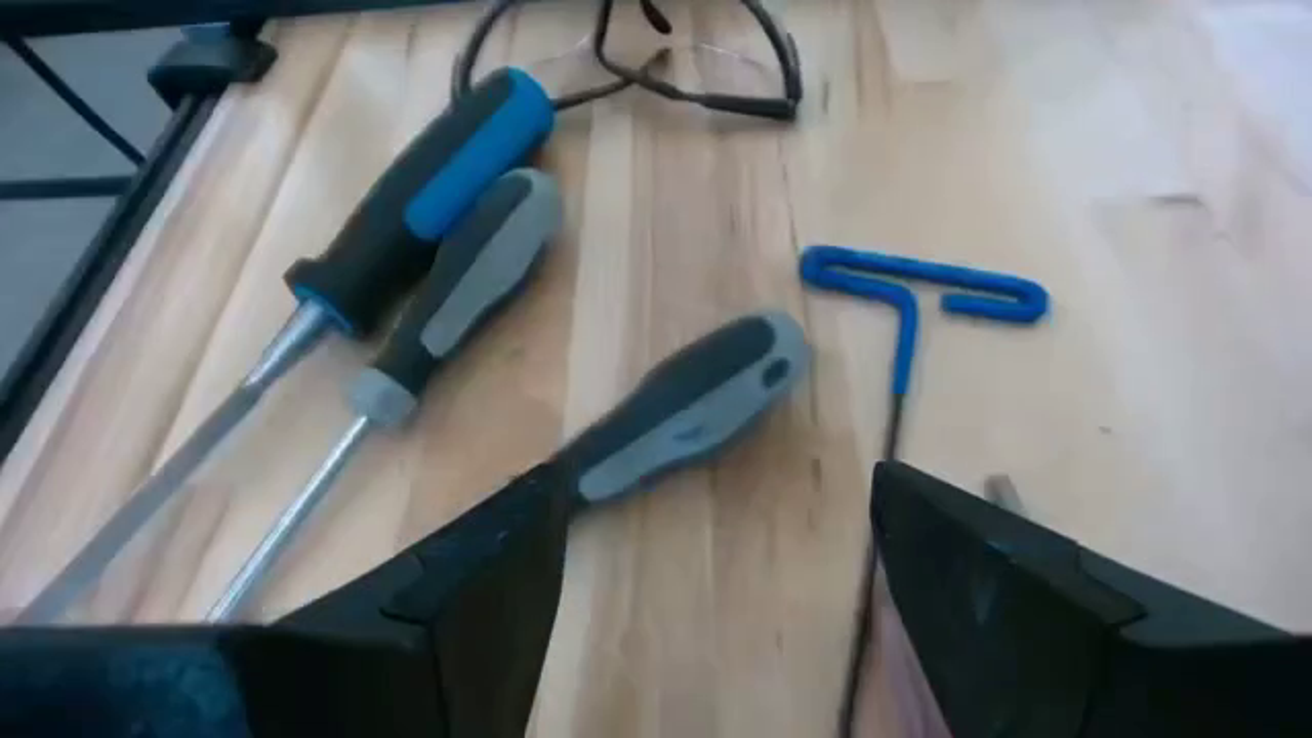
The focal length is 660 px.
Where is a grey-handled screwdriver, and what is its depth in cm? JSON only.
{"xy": [687, 406], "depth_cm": 17.4}
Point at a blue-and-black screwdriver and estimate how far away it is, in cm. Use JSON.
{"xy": [411, 195], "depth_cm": 21.6}
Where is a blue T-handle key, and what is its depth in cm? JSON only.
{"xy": [905, 345], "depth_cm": 20.6}
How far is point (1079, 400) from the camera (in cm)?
19.2
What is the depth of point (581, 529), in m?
0.184
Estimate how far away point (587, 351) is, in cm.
21.6
